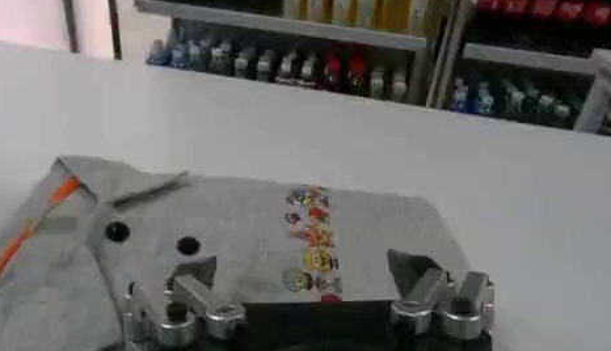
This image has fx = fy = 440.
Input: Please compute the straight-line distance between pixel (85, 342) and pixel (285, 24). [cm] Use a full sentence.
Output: Measured in 3D, the distance from pixel (85, 342) to pixel (285, 24) is 116.0cm.
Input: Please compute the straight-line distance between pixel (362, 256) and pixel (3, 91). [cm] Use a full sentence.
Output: Measured in 3D, the distance from pixel (362, 256) to pixel (3, 91) is 46.3cm.
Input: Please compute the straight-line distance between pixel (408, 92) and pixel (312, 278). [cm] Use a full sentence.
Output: Measured in 3D, the distance from pixel (408, 92) to pixel (312, 278) is 118.2cm.
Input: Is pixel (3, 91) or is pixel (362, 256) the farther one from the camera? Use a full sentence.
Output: In this photo, of pixel (3, 91) and pixel (362, 256), the more distant one is pixel (3, 91).
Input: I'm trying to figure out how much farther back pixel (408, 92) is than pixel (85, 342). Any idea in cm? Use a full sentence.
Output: Pixel (408, 92) is farther from the camera than pixel (85, 342) by 114.9cm.
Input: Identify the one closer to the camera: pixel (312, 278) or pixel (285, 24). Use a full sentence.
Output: Looking at pixel (312, 278) and pixel (285, 24), what sits nearer the lens is pixel (312, 278).
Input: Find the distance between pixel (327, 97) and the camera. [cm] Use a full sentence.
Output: The estimated depth of pixel (327, 97) from the camera is 58.2cm.
